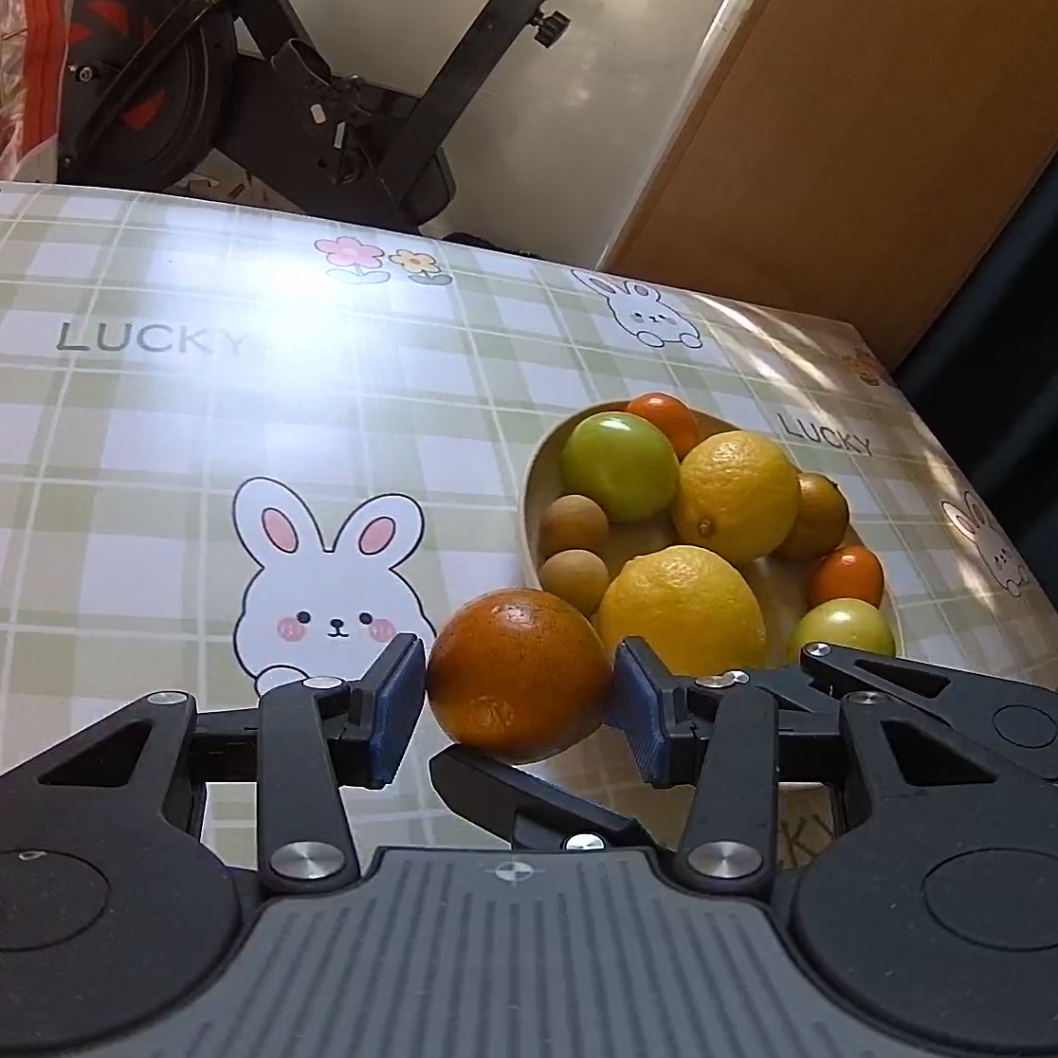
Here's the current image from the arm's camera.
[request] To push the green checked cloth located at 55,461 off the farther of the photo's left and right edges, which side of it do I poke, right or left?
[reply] left
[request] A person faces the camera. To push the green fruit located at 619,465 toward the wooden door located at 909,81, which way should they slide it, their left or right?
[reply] left
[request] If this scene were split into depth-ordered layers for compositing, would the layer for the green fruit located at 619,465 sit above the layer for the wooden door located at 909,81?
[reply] yes
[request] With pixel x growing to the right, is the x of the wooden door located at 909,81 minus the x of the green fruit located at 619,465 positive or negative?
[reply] positive
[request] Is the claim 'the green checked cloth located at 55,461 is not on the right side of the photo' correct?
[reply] yes
